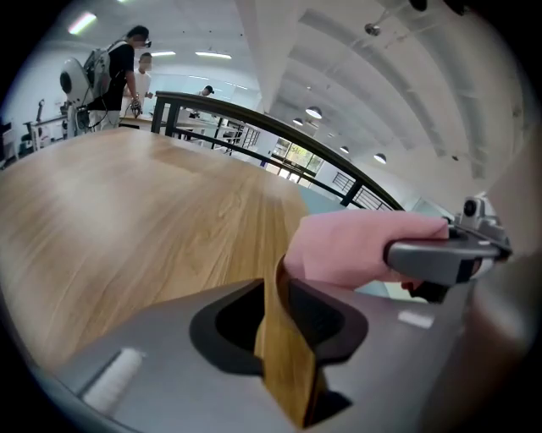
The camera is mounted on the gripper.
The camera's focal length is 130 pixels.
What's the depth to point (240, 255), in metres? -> 0.181 metres
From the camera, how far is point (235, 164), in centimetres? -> 51.3 centimetres
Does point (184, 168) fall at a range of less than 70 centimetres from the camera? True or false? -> true
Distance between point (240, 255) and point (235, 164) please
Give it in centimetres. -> 45.2 centimetres
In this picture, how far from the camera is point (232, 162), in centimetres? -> 52.0 centimetres
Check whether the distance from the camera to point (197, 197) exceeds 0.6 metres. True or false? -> false
